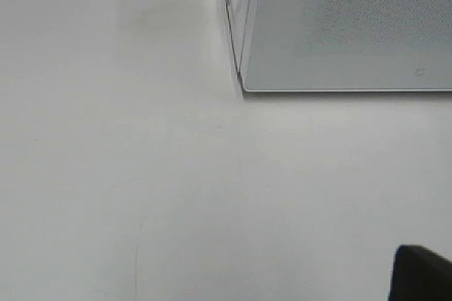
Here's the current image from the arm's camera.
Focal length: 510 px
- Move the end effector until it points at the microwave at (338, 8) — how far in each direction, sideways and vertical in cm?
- Move 14.8cm right and 2.9cm up to align with the microwave at (338, 8).
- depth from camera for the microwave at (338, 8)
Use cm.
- Around 46.0cm.
